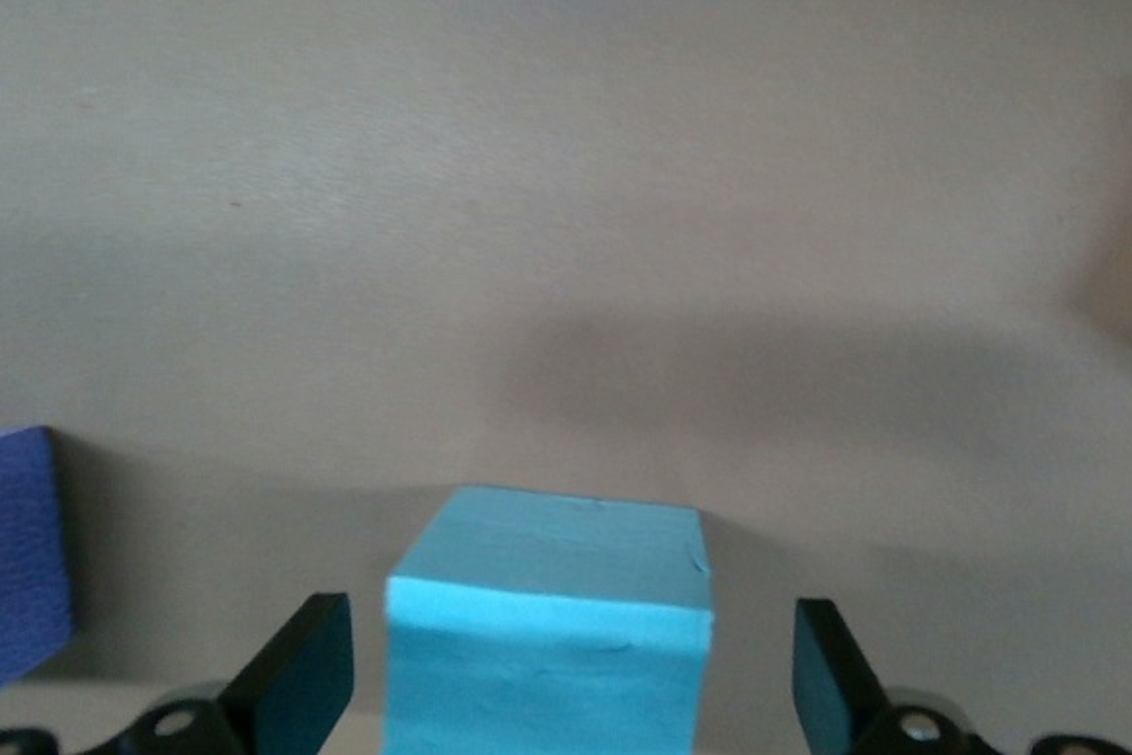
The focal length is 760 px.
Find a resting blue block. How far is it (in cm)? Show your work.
Location: (549, 615)
Opposite edges: (391, 643), (703, 664)
Size in the image = √((703 - 391)² + (664 - 643)²) = 313 px
Actual size ≈ 5.9 cm
Distance from the camera = focal length × actual size / size in the image = 760 × 5.9 / 313 = 14.3 cm
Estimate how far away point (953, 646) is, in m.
0.202
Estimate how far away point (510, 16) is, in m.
0.187
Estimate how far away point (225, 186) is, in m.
0.194
